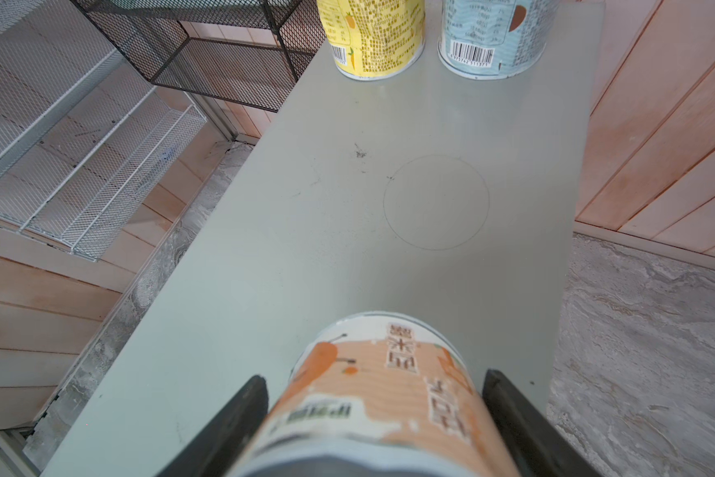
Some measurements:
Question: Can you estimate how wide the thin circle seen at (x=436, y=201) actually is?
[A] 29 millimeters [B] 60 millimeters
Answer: [B]

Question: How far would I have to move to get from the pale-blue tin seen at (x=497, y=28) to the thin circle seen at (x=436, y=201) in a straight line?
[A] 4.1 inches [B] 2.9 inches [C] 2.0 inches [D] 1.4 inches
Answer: [A]

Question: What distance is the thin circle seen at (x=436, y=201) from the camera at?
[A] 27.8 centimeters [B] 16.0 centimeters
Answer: [B]

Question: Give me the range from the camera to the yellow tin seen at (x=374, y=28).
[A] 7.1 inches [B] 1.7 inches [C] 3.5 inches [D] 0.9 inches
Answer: [A]

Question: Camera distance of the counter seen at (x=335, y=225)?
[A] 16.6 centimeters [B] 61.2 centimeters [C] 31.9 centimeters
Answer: [A]

